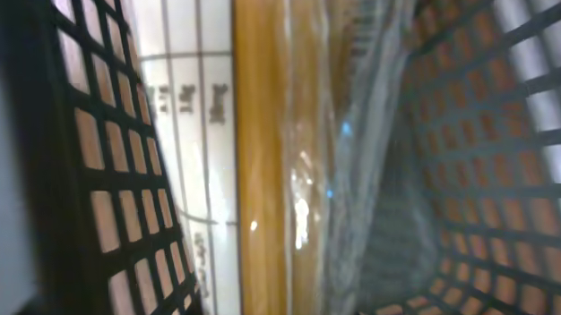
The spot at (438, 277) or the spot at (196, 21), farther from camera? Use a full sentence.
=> When the spot at (438, 277) and the spot at (196, 21) are compared by camera distance, the farther is the spot at (438, 277).
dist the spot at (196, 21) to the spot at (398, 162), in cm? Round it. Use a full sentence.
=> A straight line from the spot at (196, 21) to the spot at (398, 162) would be 27 cm long.
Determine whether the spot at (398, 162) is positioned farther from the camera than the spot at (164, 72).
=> yes
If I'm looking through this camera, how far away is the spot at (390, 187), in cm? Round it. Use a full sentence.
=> Relative to the camera, the spot at (390, 187) sits at a depth of 29 cm.
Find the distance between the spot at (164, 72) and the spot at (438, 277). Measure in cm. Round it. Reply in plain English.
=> Straight-line distance, the spot at (164, 72) to the spot at (438, 277): 32 cm.
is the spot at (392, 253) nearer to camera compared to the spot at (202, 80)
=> no
